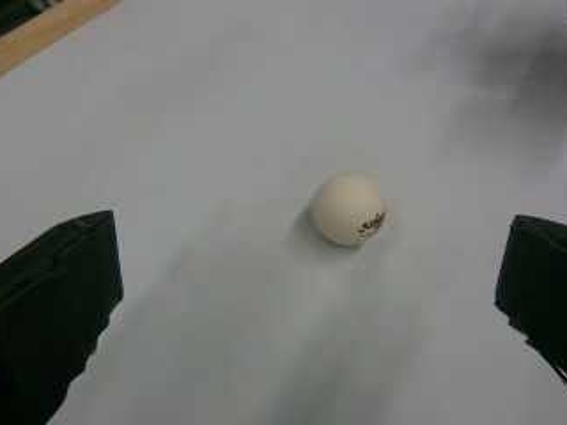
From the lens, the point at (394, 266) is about 0.22m away.
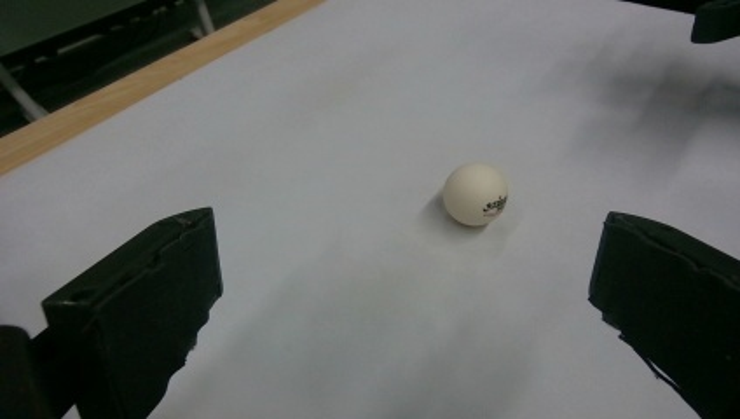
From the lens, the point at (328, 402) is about 0.19m away.
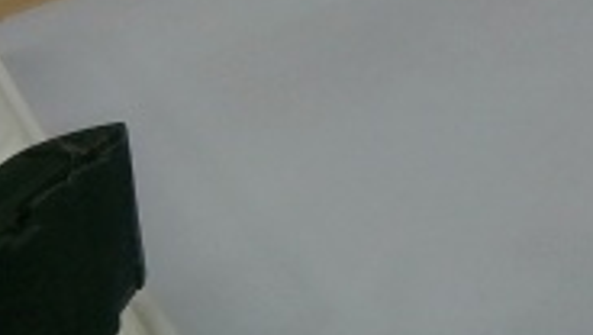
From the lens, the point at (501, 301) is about 0.22m away.
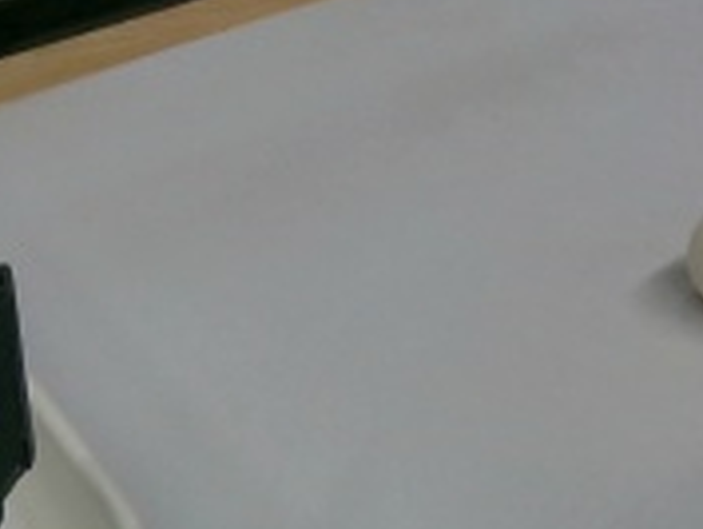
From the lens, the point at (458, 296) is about 0.31m away.
